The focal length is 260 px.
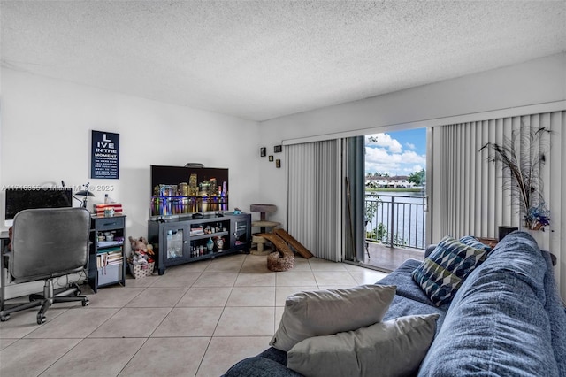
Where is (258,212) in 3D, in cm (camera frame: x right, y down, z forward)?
(-46, 46, 491)

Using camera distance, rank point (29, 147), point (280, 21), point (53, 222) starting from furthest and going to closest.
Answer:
point (29, 147), point (53, 222), point (280, 21)

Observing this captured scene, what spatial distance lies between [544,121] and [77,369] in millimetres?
4227

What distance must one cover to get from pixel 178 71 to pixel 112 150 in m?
1.44

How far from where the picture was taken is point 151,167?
349cm

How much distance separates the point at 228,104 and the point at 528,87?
3.53 m

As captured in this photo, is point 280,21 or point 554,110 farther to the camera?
point 554,110

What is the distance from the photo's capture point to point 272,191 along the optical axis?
4.91 metres

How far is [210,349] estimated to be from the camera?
73.9 inches

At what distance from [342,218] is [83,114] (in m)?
3.70

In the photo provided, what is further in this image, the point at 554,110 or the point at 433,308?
the point at 554,110

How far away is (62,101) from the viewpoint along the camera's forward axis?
299 centimetres

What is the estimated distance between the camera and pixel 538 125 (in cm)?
245

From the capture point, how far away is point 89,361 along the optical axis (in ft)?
5.74

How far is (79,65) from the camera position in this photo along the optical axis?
2615 millimetres

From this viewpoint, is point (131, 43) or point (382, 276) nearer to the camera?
point (131, 43)

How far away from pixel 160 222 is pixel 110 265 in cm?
73

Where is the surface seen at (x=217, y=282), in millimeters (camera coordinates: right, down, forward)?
(-782, 1134, 3127)

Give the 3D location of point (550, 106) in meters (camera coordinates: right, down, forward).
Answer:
(2.43, -0.74, 2.36)

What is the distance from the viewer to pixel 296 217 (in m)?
4.54

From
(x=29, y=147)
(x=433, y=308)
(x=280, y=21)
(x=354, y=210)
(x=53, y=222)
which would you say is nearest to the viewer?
(x=433, y=308)

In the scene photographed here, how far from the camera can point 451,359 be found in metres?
0.56

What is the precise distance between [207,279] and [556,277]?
3.60m
